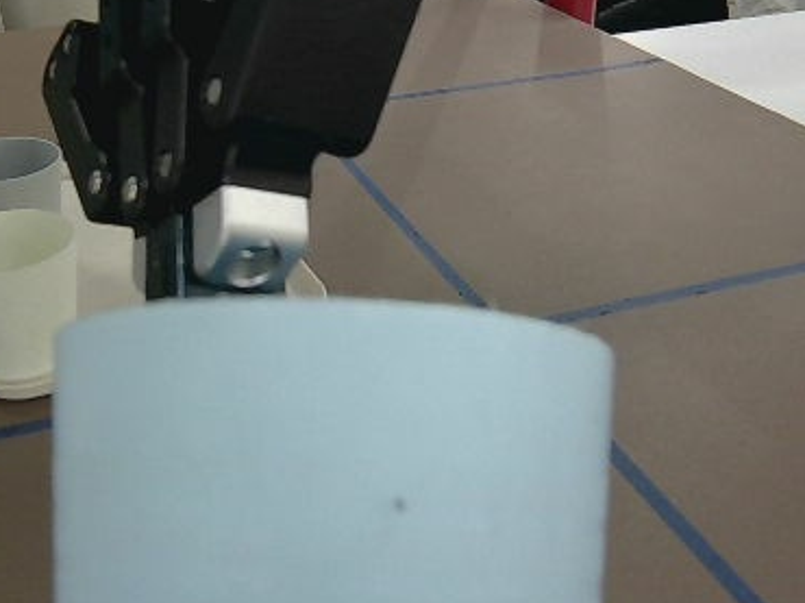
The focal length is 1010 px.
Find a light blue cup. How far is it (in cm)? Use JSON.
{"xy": [331, 508], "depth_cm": 11.5}
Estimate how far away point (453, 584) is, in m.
0.12
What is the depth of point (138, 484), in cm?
12.2
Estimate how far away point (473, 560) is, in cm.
11.8
